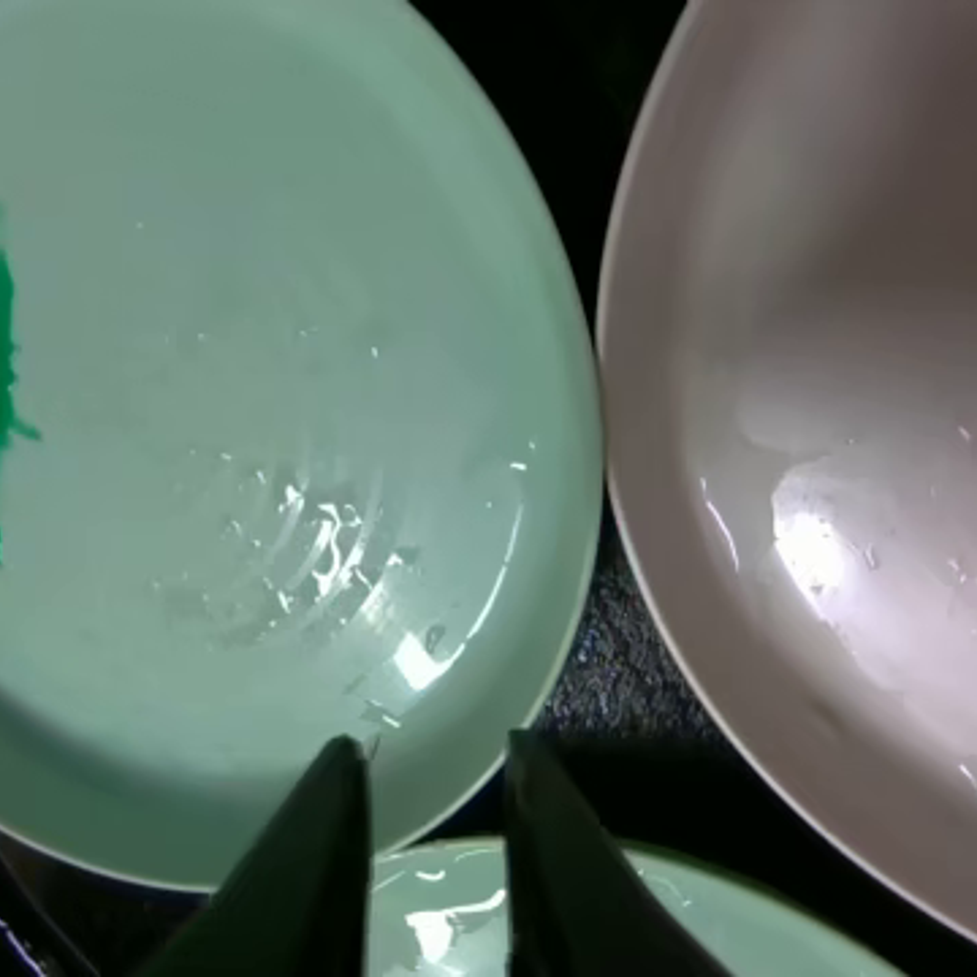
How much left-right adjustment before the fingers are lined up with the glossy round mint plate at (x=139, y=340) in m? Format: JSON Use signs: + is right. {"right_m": -0.053}
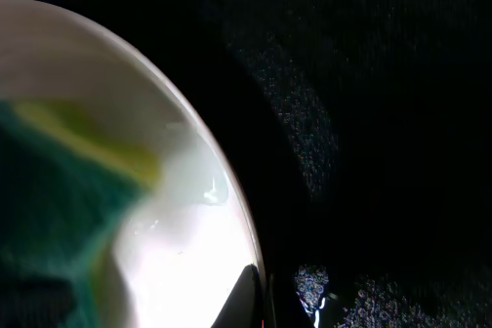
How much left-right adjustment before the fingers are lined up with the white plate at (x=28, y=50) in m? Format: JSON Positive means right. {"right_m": -0.086}
